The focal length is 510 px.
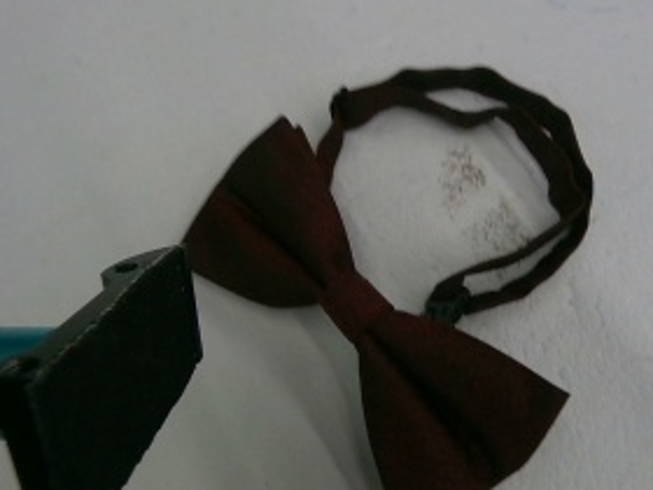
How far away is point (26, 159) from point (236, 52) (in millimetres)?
85

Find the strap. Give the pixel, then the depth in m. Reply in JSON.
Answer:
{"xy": [558, 166], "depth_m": 0.176}

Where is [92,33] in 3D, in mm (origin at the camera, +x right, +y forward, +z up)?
(-92, 210, 83)

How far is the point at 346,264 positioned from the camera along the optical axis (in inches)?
6.38

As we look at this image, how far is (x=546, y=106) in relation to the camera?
0.592 ft

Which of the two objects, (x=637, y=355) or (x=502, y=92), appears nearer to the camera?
(x=637, y=355)

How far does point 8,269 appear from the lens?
172 mm

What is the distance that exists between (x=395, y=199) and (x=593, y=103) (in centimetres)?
9.6

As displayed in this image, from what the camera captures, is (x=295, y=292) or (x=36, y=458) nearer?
(x=36, y=458)

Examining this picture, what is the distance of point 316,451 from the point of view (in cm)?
14.9

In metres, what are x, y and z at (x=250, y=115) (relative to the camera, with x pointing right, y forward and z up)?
(-0.028, 0.194, 0.049)

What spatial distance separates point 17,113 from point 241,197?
0.095 meters

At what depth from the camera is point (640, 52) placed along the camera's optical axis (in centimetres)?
20.7

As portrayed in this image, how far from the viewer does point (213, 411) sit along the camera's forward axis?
0.154 meters

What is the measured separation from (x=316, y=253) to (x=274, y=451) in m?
0.059

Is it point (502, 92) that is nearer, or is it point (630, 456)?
point (630, 456)

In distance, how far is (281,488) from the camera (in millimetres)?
146

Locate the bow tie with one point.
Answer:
(374,323)

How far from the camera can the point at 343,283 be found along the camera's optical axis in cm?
15.7
